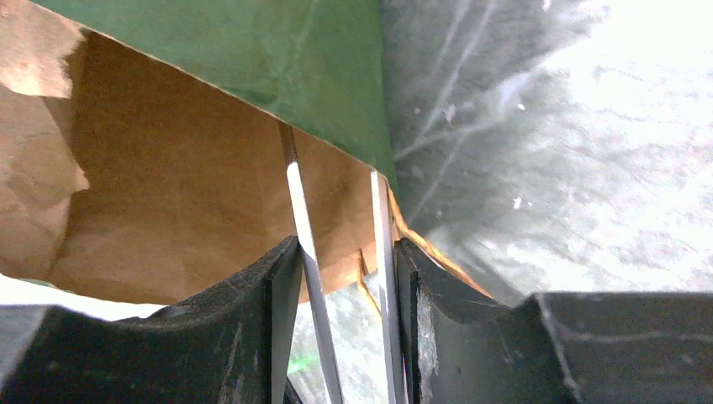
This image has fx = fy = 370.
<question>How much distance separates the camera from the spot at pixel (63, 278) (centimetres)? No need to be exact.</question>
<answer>Approximately 16 cm.</answer>
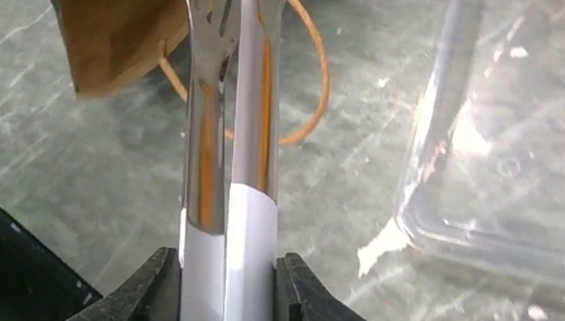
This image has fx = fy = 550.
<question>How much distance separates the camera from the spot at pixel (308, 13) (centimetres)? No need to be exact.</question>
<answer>Approximately 37 cm.</answer>
